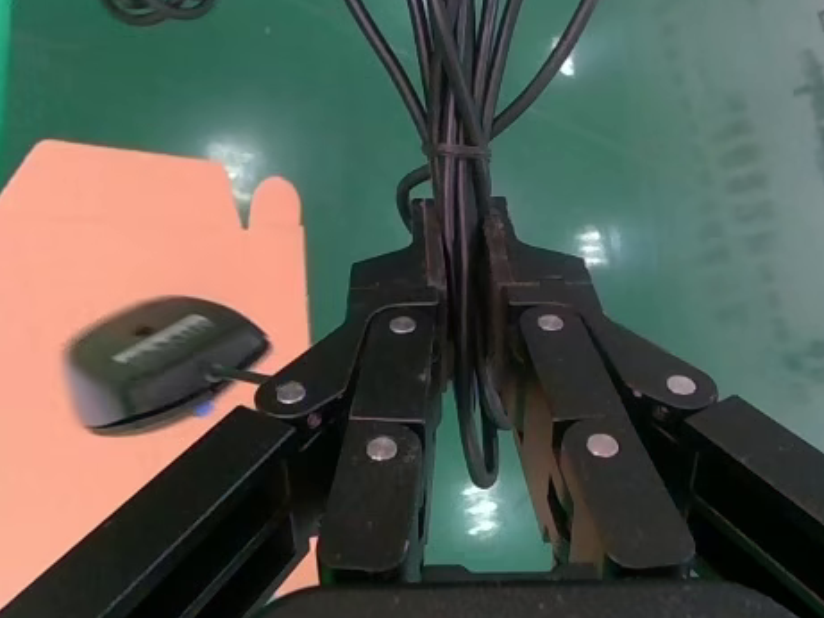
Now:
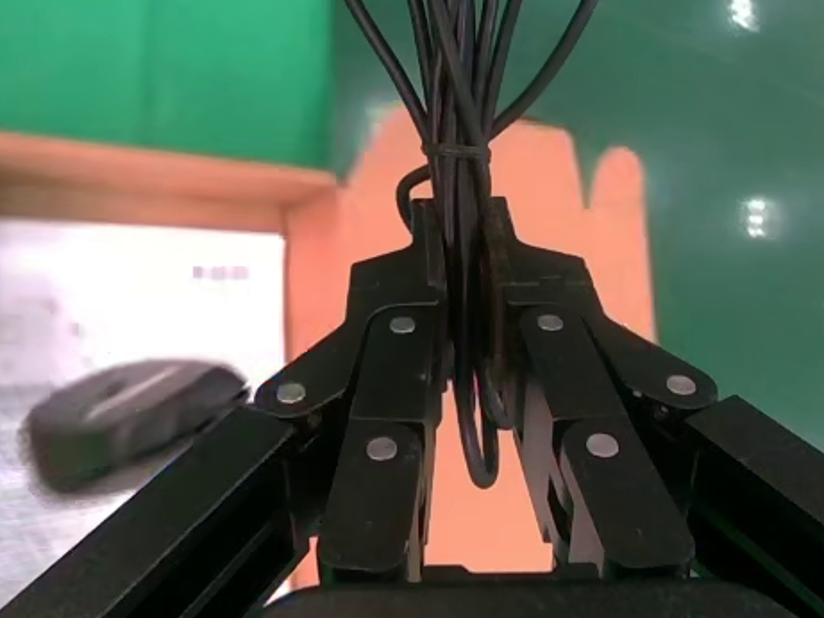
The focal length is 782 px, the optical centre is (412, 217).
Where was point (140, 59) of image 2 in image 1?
out of view
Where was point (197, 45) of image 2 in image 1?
out of view
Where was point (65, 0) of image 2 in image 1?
out of view
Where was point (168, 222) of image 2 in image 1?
out of view
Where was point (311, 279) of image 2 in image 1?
out of view
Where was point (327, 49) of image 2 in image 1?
[8, 89]
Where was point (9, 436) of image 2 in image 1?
out of view
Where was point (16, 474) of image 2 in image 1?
out of view
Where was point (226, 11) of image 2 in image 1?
out of view
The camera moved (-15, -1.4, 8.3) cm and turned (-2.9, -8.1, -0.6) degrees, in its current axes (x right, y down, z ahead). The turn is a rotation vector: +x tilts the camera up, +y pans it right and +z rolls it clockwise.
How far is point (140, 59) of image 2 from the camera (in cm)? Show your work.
In image 1: out of view, so can't triangulate
Estimated depth ≈ 41.0 cm
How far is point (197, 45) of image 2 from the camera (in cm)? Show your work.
In image 1: out of view, so can't triangulate
Estimated depth ≈ 43.2 cm
